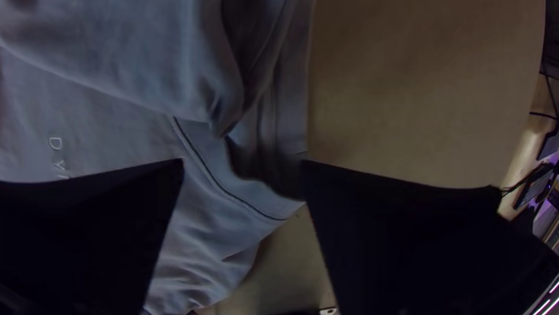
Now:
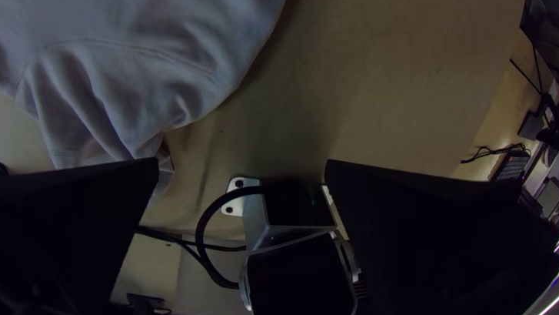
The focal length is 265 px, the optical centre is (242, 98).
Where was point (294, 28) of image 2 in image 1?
[270, 254]
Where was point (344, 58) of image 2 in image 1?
[321, 256]
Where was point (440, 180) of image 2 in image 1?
on the gripper
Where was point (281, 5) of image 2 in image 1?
[254, 252]
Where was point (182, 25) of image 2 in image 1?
[179, 265]
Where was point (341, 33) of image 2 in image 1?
[315, 245]
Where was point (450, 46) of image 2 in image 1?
hidden
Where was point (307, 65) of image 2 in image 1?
[287, 267]
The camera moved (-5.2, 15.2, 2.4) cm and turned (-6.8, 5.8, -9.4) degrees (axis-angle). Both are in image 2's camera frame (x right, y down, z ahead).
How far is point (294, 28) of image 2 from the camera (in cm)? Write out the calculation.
Match in image 1: (270, 254)
Lens distortion: too large to triangulate
Depth ≈ 17.7 cm
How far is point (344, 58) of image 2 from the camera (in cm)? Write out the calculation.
Match in image 1: (321, 256)
Lens distortion: too large to triangulate
Depth ≈ 19.1 cm
